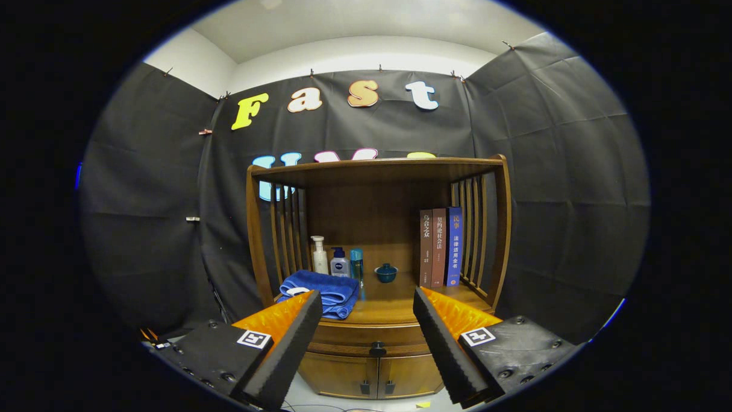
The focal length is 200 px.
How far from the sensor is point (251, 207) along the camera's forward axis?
366mm

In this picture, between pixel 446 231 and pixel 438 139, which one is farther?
pixel 438 139

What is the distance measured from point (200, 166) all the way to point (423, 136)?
5.039 ft

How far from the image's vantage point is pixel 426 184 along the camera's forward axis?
2.246 feet

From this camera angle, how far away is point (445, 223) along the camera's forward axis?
1.668 feet

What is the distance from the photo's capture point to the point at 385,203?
0.694 metres

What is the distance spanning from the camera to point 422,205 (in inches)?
26.84

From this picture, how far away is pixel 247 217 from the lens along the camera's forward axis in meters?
0.364

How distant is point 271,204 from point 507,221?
553 millimetres

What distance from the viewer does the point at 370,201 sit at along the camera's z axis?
2.298 ft

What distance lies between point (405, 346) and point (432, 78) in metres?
1.822

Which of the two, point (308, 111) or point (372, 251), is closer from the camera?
point (372, 251)

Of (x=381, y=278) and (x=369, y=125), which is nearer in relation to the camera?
(x=381, y=278)

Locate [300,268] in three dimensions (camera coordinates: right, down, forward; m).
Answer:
(-0.214, 0.230, 0.588)

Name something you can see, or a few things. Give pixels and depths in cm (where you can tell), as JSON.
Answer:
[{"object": "white pump bottle", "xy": [319, 256], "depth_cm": 57.4}, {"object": "slim blue bottle", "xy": [356, 263], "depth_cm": 55.2}, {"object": "folded blue towel", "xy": [325, 291]}, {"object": "drawer", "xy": [366, 338], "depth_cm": 33.2}, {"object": "wooden top shelf", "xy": [378, 164], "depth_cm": 36.2}, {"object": "small blue lidded cup", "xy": [386, 273], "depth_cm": 56.5}]

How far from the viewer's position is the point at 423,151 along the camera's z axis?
1089 mm

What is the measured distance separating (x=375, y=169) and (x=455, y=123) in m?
1.056

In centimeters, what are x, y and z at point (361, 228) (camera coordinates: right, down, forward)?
(-1.5, 9.1, 69.7)
